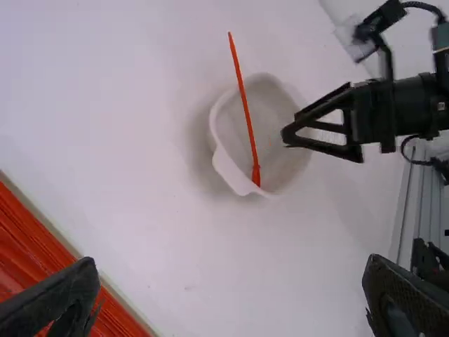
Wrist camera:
### Along the gripper's pointing direction, how far is the fingertip plane from the bowl at (223,150)? (in inches)
8.3 inches

### Is the bowl at (223,150) within 2 inches of the gripper's line of approach?
Yes

